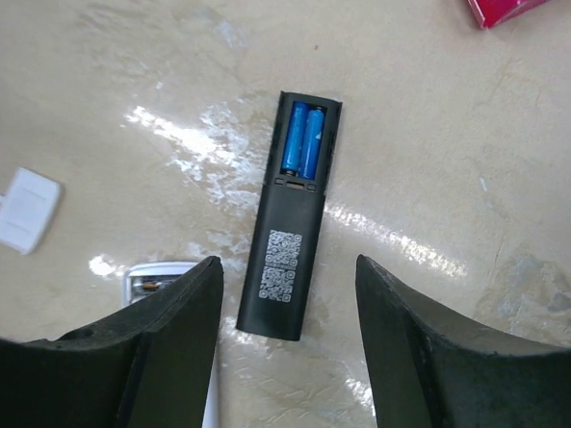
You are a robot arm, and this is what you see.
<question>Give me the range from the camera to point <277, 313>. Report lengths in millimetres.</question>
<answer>~221 mm.</answer>
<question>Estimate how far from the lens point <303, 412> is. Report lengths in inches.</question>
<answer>~9.1 in.</answer>
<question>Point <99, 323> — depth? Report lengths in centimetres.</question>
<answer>~8.3 cm.</answer>
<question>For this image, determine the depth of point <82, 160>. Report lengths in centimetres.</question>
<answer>~24.7 cm.</answer>
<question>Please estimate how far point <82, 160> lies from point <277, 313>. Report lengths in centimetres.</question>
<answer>~16.0 cm.</answer>
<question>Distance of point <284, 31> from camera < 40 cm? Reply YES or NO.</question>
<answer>YES.</answer>
